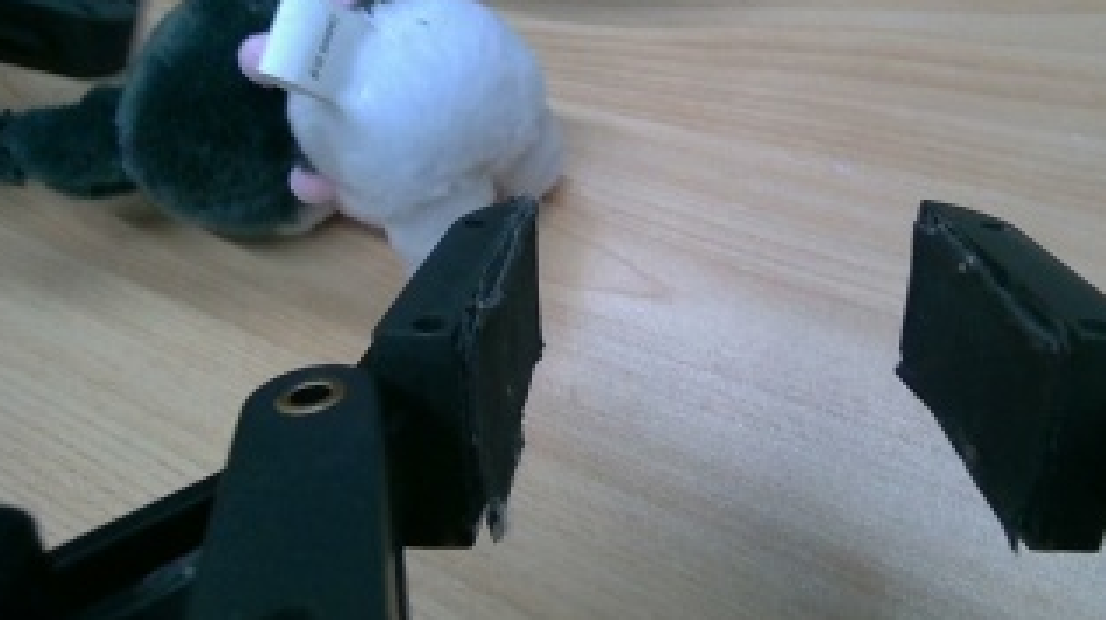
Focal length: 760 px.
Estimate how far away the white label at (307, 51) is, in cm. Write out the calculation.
Real span ≈ 1.8 cm
Endpoints: (292, 90), (329, 0)
Span in pixels = √((329 - 292)² + (90 - 0)²) = 97 px
Distance = focal length × real span / span in pixels = 760 × 1.8 / 97 = 14.1 cm
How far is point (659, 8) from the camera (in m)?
0.23
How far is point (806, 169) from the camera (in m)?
0.18
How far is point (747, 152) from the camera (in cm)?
18.6
